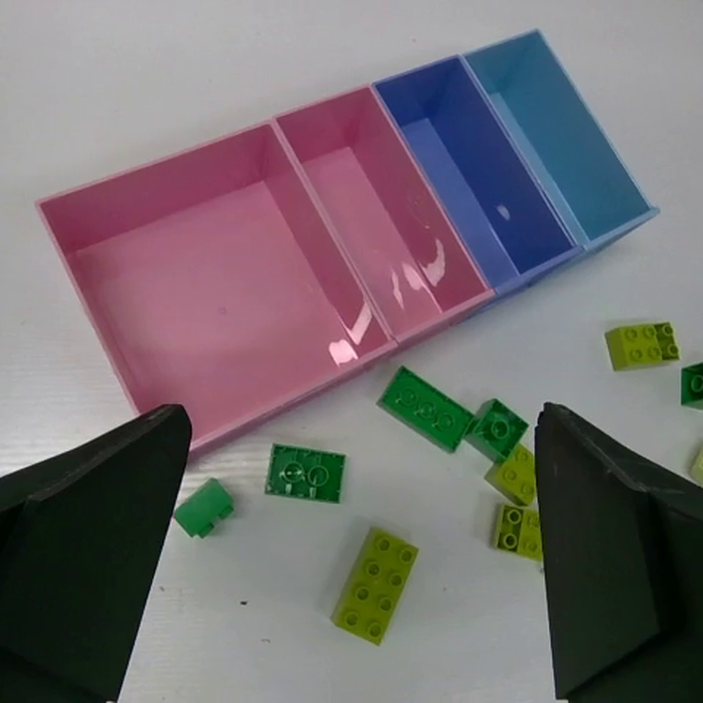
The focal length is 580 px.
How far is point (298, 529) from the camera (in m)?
0.375
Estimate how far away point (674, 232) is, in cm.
49.7
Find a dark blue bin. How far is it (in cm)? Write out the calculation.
Location: (511, 230)
Edges: (414, 70), (541, 276)
Apparent size = √((541 - 414)² + (276 - 70)²) = 242 px
Physical size ≈ 17.1 cm
Depth = focal length · physical size / apparent size = 580 · 17.1 / 242 = 41.0 cm
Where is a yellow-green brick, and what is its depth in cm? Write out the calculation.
Location: (381, 571)
Edges: (355, 633), (396, 538)
Apparent size = √((396 - 355)² + (633 - 538)²) = 103 px
Physical size ≈ 6.2 cm
Depth = focal length · physical size / apparent size = 580 · 6.2 / 103 = 34.9 cm
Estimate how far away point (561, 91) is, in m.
0.433
